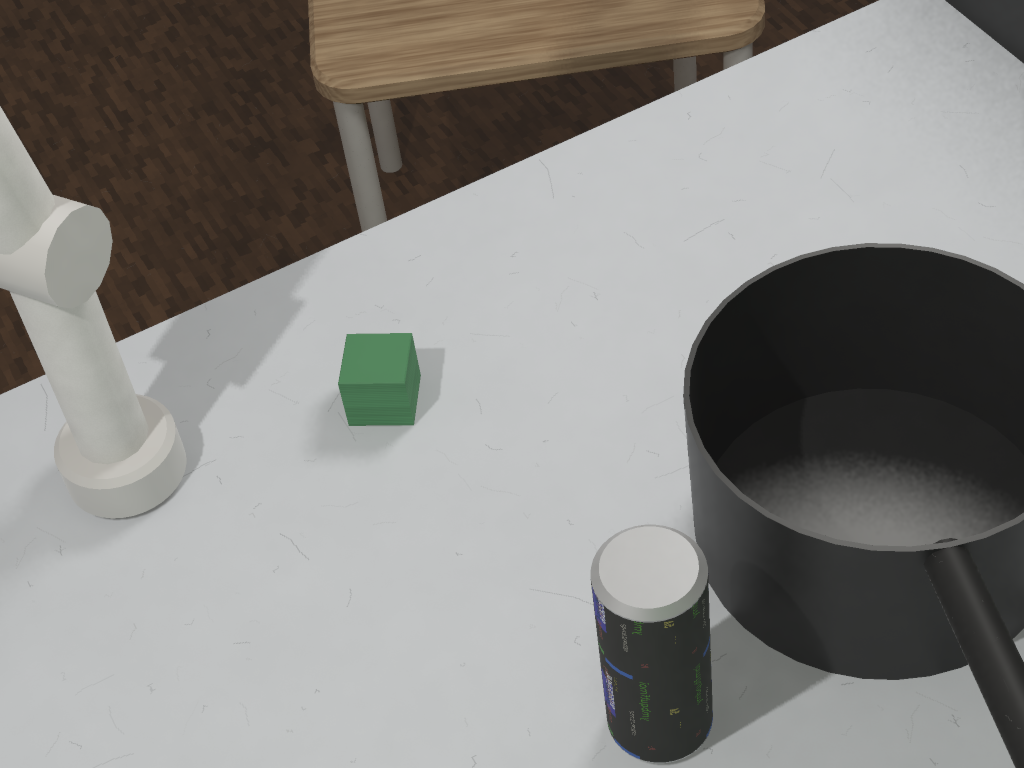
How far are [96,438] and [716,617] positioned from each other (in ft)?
1.153

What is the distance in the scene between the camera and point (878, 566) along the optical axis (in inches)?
33.60

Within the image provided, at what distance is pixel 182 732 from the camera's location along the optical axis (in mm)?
951

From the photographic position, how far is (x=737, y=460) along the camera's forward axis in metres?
1.027

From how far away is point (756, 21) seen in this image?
68.73 inches

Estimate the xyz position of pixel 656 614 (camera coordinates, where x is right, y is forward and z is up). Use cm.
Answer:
(6.4, 81.3, -10.2)

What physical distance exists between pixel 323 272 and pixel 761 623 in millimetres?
384

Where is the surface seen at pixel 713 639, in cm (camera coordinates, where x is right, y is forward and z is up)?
(10.5, 95.6, -13.3)

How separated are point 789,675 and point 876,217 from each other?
1.109 ft

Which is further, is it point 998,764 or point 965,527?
point 965,527

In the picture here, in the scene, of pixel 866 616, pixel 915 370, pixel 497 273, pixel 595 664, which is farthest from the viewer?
pixel 497 273

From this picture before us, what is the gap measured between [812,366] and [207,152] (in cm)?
150.6

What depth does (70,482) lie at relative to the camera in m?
1.031

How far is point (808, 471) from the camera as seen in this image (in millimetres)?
1017

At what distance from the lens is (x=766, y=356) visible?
101.0cm

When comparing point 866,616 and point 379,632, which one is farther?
point 379,632

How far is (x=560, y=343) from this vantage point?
3.619 ft
